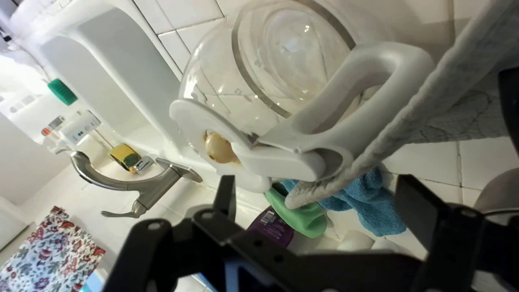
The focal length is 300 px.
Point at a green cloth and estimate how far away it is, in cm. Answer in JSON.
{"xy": [299, 215], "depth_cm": 51.0}
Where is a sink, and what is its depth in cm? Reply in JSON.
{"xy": [122, 69], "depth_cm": 79.4}
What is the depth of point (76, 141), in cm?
110.4
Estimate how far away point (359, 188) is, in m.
0.358
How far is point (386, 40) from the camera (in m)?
0.244
